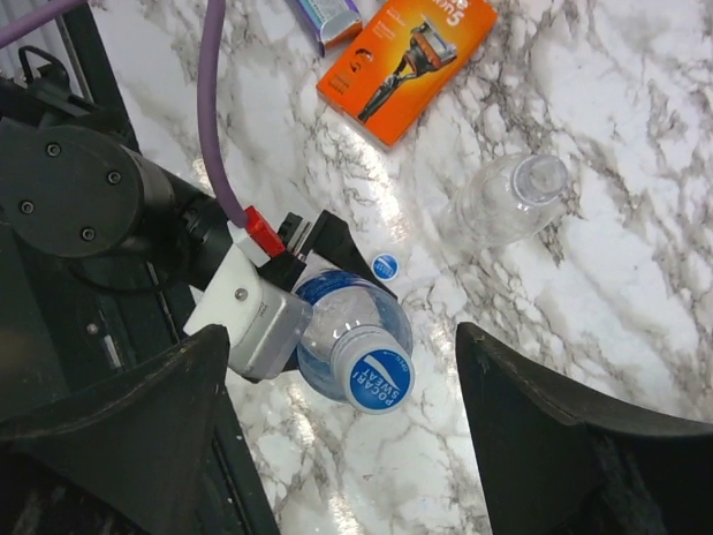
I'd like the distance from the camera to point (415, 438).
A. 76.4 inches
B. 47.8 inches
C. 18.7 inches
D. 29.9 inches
C.

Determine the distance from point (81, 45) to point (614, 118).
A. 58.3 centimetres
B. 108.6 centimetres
A.

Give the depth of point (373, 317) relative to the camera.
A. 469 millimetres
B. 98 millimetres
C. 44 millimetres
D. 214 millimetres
D.

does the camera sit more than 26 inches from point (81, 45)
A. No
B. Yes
A.

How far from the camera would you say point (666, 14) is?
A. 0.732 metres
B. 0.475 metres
B.

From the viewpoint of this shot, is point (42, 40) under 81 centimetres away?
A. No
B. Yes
B.

